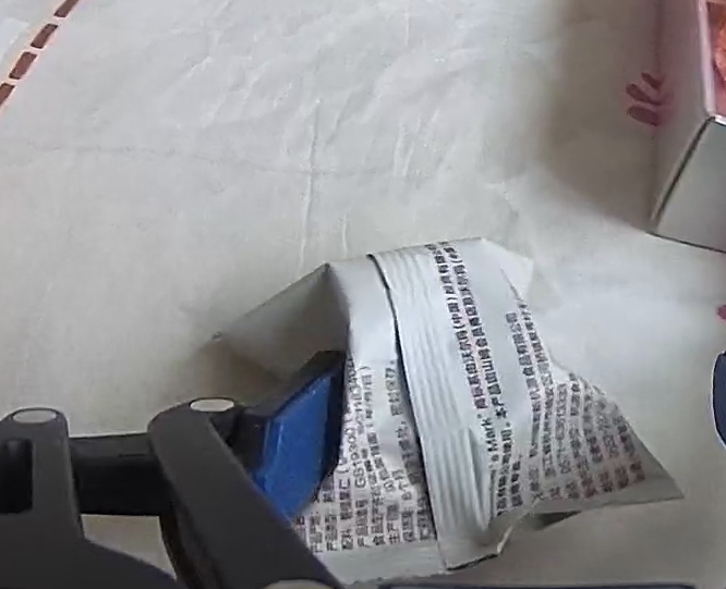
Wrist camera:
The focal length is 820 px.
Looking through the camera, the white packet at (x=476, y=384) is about 142 mm away.
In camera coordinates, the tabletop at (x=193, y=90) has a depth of 225 mm.
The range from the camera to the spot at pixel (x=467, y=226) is 206 mm.
